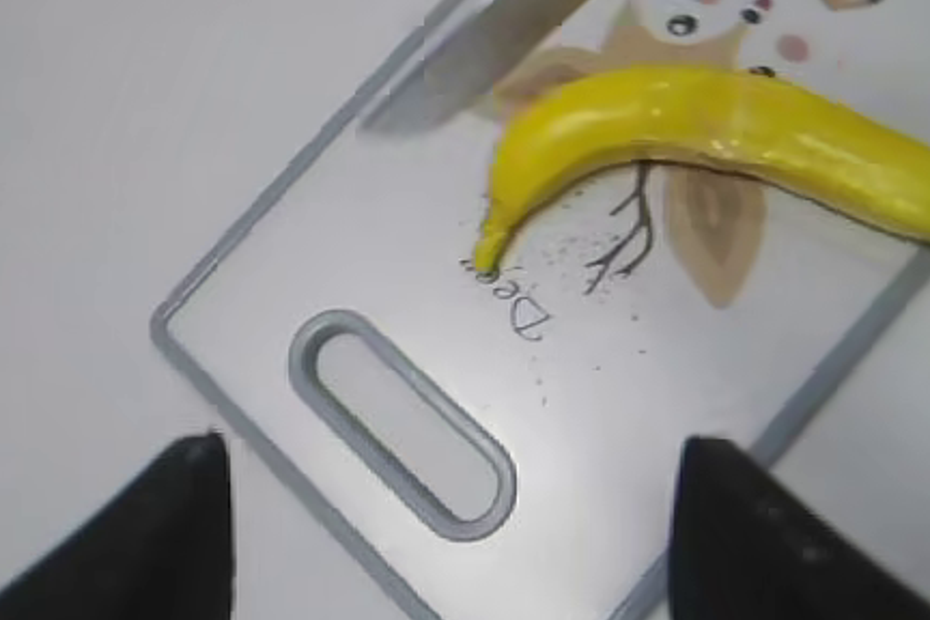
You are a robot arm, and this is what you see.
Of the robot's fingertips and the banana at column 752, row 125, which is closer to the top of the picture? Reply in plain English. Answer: The banana at column 752, row 125 is nearer the top of the picture than the robot's fingertips.
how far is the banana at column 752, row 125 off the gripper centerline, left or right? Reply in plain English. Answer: It's 11.1 cm right.
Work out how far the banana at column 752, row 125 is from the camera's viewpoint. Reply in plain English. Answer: Looks like 37.5 cm.
